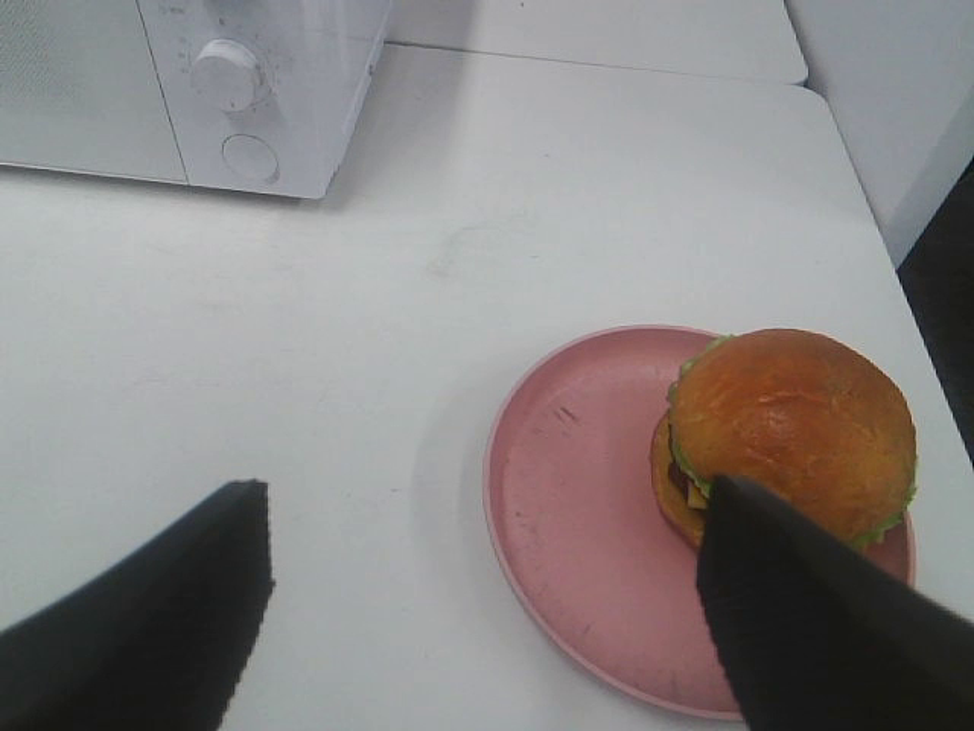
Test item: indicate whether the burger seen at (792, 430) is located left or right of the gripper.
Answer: Right.
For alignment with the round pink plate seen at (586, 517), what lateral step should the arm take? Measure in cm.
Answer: 5.6 cm right.
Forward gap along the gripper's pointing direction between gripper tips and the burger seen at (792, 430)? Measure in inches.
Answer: Around 7.2 in.
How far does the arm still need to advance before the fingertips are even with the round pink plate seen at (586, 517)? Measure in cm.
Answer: Around 22.9 cm.
